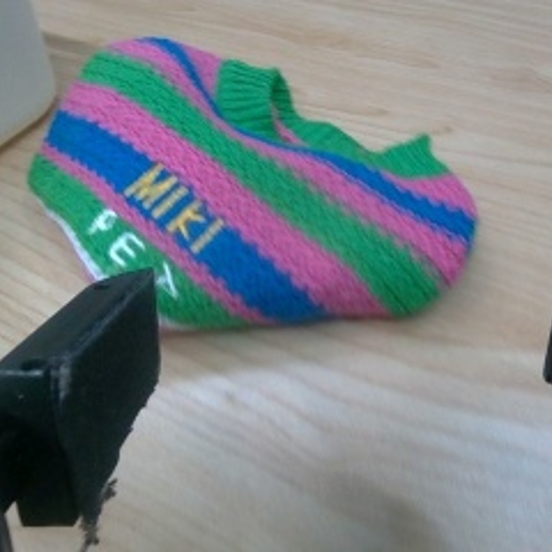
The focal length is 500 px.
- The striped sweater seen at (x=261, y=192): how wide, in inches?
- 6.0 in.
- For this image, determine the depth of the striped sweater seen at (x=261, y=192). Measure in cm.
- 15.9 cm.
